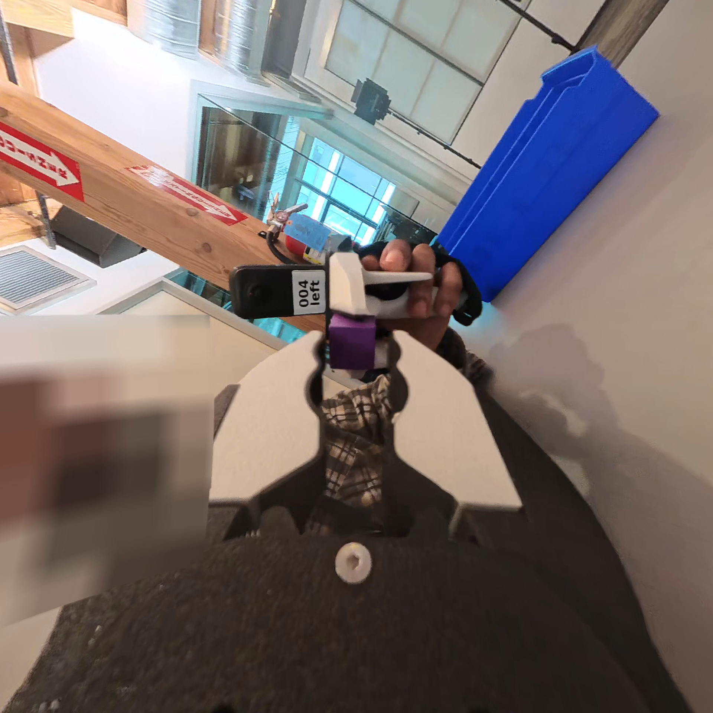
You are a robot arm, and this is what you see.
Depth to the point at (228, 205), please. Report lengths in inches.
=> 35.1
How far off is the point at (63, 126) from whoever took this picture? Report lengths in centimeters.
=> 79.8
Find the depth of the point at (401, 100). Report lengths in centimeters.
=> 406.4
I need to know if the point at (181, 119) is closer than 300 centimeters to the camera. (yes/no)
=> Yes
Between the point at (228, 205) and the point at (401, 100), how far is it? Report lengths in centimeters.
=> 449.3
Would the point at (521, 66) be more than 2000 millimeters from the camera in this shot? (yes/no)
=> Yes
